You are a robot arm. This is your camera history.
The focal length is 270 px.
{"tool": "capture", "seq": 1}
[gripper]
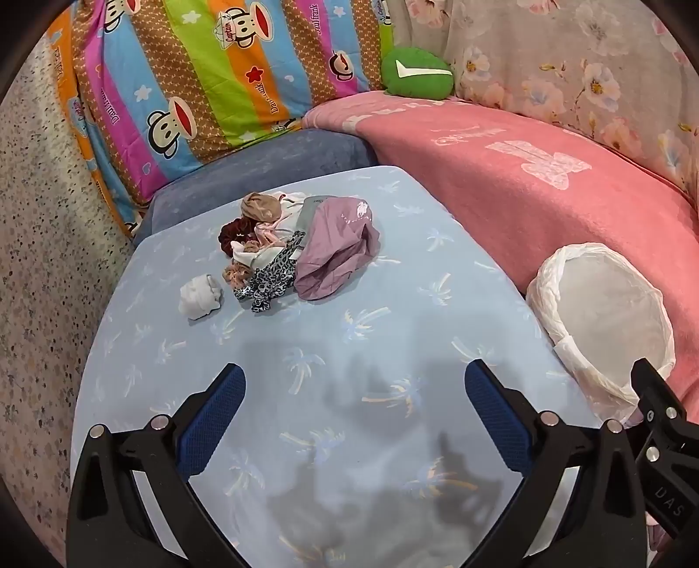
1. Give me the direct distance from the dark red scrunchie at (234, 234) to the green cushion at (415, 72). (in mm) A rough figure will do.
1163 millimeters
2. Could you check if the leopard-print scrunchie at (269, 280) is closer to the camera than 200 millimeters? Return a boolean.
false
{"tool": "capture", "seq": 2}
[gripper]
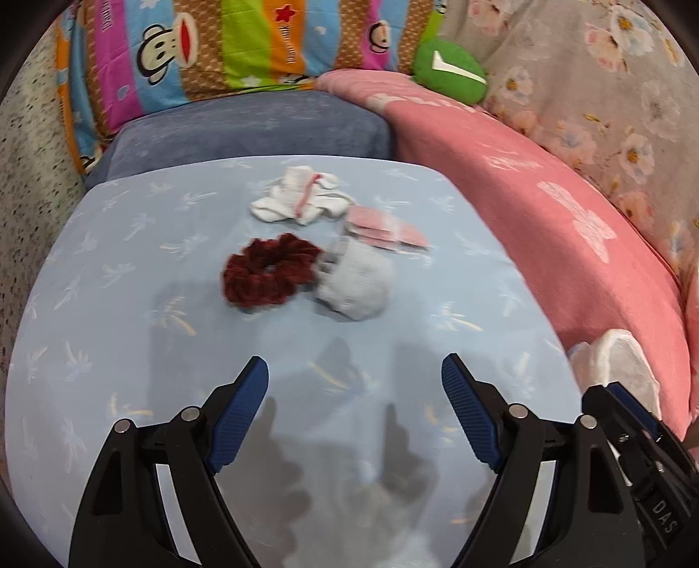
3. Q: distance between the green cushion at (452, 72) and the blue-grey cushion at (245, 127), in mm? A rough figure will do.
924 millimeters
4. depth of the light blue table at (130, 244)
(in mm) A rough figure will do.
226 millimeters
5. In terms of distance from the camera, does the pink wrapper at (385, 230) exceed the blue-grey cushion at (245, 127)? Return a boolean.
false
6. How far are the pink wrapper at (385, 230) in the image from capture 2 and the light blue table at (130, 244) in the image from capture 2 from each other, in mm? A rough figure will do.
292 millimeters
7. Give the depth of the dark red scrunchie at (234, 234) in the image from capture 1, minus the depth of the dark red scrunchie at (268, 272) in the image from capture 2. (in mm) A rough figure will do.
161 millimeters
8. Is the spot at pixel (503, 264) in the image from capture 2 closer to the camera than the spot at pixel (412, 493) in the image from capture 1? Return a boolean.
false
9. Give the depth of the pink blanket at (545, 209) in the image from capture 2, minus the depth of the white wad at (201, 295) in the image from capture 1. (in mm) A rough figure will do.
87 millimeters
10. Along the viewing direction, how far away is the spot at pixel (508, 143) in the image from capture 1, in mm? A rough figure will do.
515 millimeters
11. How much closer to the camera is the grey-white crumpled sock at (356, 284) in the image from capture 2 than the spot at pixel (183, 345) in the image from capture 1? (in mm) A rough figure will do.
86 millimeters
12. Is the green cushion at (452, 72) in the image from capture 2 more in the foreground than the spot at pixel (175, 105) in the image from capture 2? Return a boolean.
false
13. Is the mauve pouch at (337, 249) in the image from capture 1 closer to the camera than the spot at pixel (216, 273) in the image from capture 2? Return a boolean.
false
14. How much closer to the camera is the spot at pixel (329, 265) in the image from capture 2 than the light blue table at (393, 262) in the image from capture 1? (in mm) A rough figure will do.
130 millimeters
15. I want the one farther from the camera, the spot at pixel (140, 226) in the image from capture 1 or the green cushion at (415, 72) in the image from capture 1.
the green cushion at (415, 72) in the image from capture 1
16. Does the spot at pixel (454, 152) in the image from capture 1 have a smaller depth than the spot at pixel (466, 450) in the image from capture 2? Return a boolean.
false
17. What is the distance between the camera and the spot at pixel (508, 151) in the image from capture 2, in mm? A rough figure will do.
552 millimeters
